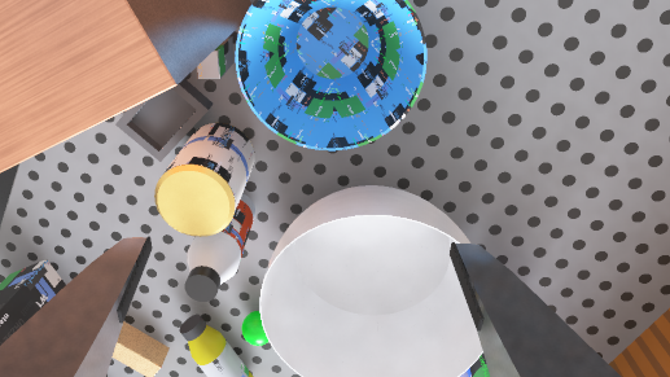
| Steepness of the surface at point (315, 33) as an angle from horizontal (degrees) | 0 |
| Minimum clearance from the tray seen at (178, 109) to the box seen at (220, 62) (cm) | 3.5 |
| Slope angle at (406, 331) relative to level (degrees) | 68 |
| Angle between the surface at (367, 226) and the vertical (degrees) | 90 |
